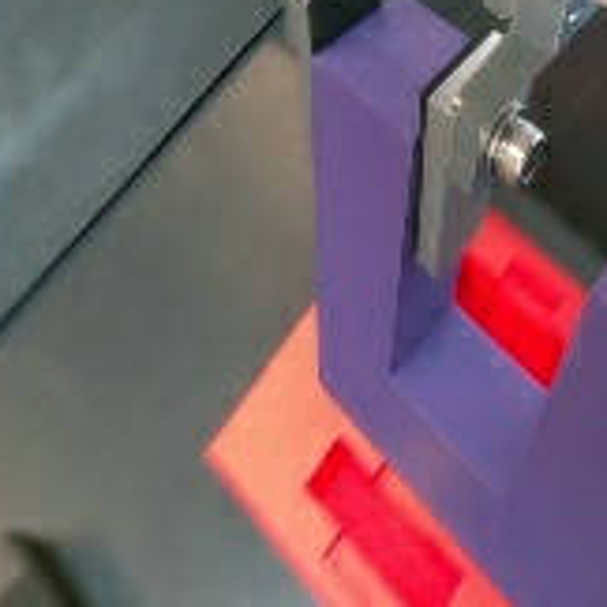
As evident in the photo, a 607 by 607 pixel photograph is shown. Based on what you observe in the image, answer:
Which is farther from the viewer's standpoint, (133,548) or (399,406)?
(133,548)

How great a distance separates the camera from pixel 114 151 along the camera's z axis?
541 mm

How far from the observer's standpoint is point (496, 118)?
0.110m

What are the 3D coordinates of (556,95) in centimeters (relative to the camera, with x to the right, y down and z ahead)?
(18.9, -11.7, 42.0)

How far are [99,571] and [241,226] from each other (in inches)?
9.13

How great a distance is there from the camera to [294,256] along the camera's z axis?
49.8cm

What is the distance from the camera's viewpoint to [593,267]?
1.465 ft

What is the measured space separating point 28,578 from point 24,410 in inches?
5.05

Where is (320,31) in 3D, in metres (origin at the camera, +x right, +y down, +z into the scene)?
(0.004, -0.046, 0.131)

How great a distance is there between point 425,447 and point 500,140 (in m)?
0.085

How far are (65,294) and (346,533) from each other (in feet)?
0.956

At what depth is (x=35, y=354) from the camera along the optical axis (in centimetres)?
51.0

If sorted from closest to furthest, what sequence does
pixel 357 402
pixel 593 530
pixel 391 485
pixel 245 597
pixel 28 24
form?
pixel 593 530 < pixel 357 402 < pixel 391 485 < pixel 245 597 < pixel 28 24

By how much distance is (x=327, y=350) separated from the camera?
0.646ft

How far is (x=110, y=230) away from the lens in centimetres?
53.9

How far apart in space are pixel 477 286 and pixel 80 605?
0.331 m

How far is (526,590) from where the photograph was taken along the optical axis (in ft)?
0.545

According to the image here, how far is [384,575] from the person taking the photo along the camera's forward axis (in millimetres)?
394

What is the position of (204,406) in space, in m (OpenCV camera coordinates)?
(-0.077, 0.061, 0.469)

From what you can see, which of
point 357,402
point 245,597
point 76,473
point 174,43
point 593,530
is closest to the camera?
point 593,530

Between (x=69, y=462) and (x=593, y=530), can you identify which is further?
(x=69, y=462)

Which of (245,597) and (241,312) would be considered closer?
(245,597)

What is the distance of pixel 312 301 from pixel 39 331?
0.234m
